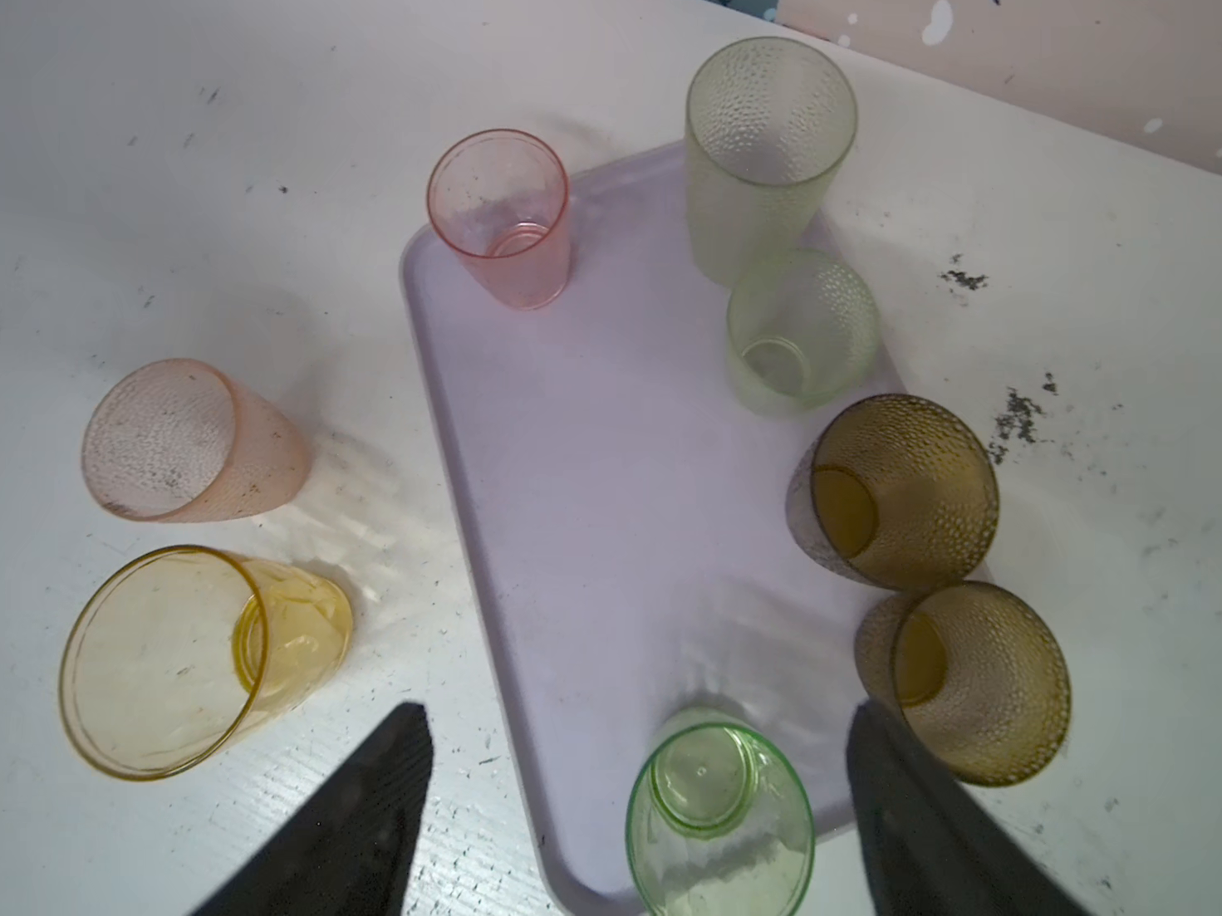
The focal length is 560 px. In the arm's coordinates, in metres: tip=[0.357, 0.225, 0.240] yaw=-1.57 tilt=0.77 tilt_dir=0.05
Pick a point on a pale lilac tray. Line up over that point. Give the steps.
Pale lilac tray: at (651, 592)
Spot straight below the gripper: (654, 636)
Gap right in the picture ≈ -0.001 m
Gap up in the picture ≈ 0.022 m
Picture right, in the arm's axes = (cos(yaw), sin(yaw)) = (cos(-1.57), sin(-1.57)) = (0.001, -1.000)
Picture up, in the arm's axes = (-sin(yaw), cos(yaw)) = (1.000, 0.001)
Move = gap right × picture right + gap up × picture up = -0.001 × (0.001, -1.000) + 0.022 × (1.000, 0.001) = (0.022, 0.001) m
Target = tip + move = (0.357, 0.225) + (0.022, 0.001) = (0.379, 0.226) m
Distance to move = √(0.022² + 0.001²) = 0.022 m
Lined up before moving (within 0.02 m)? 0.022 ≥ 0.02, so no
